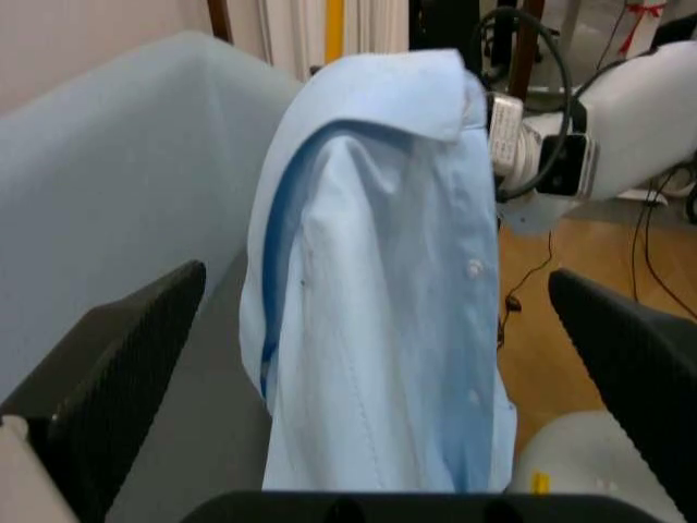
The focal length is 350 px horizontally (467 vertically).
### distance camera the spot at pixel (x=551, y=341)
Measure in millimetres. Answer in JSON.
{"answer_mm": 1123}

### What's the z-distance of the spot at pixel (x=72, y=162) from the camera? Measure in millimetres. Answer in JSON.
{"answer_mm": 509}

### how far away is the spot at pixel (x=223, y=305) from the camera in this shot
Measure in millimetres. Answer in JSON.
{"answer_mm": 765}

